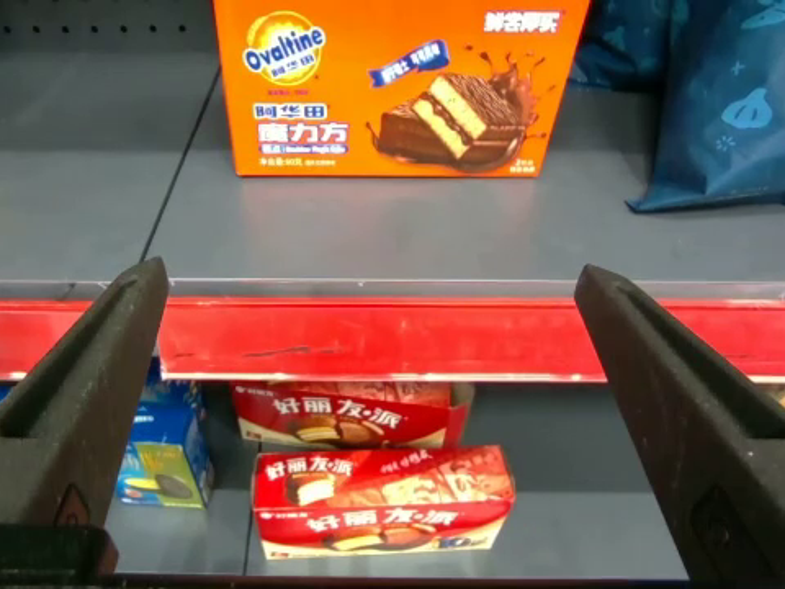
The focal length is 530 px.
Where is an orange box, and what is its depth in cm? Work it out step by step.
Position in the image: (399, 82)
Endpoints: (223, 89), (563, 89)
Apparent span = 563 - 223 = 340 px
Physical span ≈ 17.4 cm
Depth = focal length * physical span / apparent span = 530 * 17.4 / 340 = 27.1 cm
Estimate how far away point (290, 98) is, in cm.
27.6
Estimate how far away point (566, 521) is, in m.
0.577
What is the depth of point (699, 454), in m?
0.081
